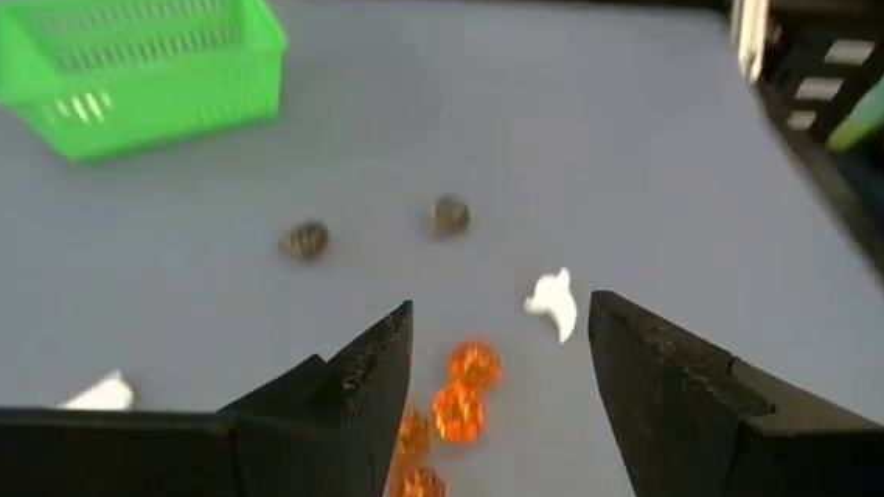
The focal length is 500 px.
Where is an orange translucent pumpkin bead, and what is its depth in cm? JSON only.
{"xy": [459, 407], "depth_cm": 22.5}
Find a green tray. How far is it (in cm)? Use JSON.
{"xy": [92, 92], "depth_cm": 27.4}
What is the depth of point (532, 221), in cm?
31.1
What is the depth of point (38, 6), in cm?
31.5
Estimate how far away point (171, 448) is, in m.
0.035
